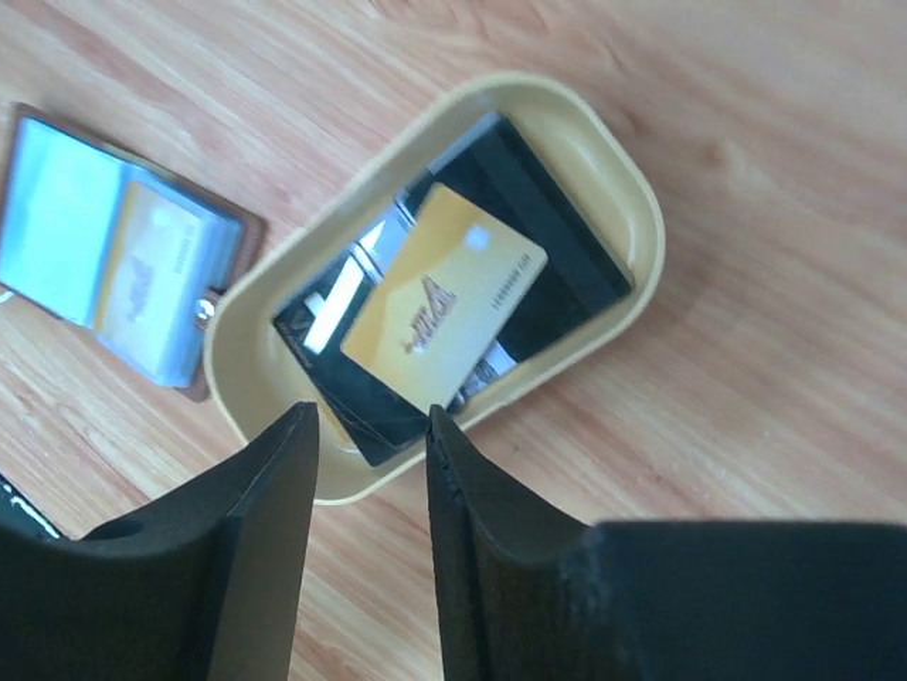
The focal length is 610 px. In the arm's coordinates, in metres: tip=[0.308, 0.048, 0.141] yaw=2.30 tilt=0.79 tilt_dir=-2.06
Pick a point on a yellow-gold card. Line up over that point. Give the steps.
Yellow-gold card: pixel (465, 268)
Where the gripper would land: (468, 350)
Error right in the picture: about -0.001 m
Error up in the picture: about 0.033 m
Picture right, in the arm's axes = (cos(yaw), sin(yaw)) = (cos(2.30), sin(2.30)) = (-0.666, 0.746)
Picture up, in the arm's axes = (-sin(yaw), cos(yaw)) = (-0.746, -0.666)
Move = error right * picture right + error up * picture up = -0.001 * (-0.666, 0.746) + 0.033 * (-0.746, -0.666) = (-0.024, -0.023) m
New position = tip + move = (0.308, 0.048) + (-0.024, -0.023) = (0.284, 0.025) m
Length of the move = sqrt((-0.024)^2 + (-0.023)^2) = 0.033 m
Already lined up (within 0.02 m)? 0.033 >= 0.02, so no
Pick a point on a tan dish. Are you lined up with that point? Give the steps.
Tan dish: pixel (252, 369)
Where the gripper would land: (468, 350)
Error right in the picture: about -0.101 m
Error up in the picture: about -0.014 m
Picture right, in the arm's axes = (cos(yaw), sin(yaw)) = (cos(2.30), sin(2.30)) = (-0.666, 0.746)
Picture up, in the arm's axes = (-sin(yaw), cos(yaw)) = (-0.746, -0.666)
Move = error right * picture right + error up * picture up = -0.101 * (-0.666, 0.746) + (-0.014) * (-0.746, -0.666) = (0.078, -0.066) m
New position = tip + move = (0.308, 0.048) + (0.078, -0.066) = (0.386, -0.018) m
Length of the move = sqrt(0.078^2 + (-0.066)^2) = 0.102 m
Lined up (within 0.02 m)? 0.102 >= 0.02, so no
